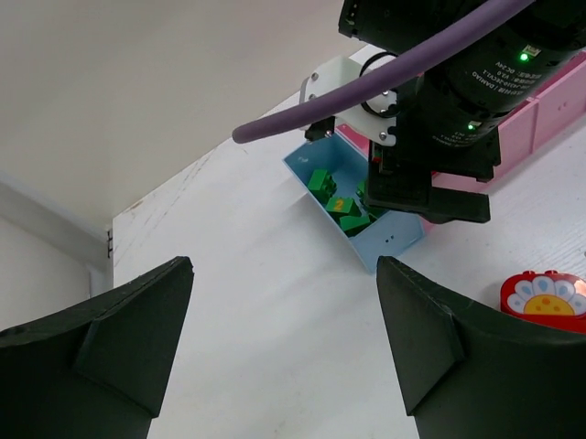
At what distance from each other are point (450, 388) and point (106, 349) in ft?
0.261

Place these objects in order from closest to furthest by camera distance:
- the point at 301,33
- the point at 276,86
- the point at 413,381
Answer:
1. the point at 413,381
2. the point at 301,33
3. the point at 276,86

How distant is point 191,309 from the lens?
0.484 m

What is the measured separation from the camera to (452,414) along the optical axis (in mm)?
78

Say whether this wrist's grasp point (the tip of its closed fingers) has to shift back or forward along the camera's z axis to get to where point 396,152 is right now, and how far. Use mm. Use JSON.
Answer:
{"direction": "forward", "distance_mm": 107}

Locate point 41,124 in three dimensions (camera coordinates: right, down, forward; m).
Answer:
(-0.383, -0.150, 0.533)

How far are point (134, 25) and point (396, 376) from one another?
546 millimetres

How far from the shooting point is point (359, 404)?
13.04 inches

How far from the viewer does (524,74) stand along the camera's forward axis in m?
0.175

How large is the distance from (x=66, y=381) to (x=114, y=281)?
58.1 centimetres

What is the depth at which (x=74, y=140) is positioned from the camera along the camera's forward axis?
56.7 cm

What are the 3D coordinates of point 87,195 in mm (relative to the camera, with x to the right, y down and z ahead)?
(-376, -53, 642)

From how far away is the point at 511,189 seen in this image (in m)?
0.378

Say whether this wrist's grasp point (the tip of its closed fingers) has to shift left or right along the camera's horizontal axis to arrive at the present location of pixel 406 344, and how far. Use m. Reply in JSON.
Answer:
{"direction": "right", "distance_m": 0.040}

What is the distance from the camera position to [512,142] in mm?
356

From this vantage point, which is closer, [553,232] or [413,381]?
[413,381]

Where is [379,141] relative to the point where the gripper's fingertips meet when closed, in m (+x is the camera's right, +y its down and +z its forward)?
(0.065, -0.076, 0.105)

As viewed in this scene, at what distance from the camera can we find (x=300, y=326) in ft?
1.312

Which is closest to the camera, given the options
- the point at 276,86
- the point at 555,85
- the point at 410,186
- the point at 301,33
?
the point at 410,186

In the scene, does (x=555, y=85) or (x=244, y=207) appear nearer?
(x=555, y=85)

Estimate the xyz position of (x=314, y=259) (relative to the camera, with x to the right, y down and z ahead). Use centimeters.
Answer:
(2.3, 4.3, 44.1)

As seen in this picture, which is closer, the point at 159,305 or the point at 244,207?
the point at 159,305

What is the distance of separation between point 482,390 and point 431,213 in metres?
0.222

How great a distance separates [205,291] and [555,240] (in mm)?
407

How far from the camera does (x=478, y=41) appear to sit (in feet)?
0.583

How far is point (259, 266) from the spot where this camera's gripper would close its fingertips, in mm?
327

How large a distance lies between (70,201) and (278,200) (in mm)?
399
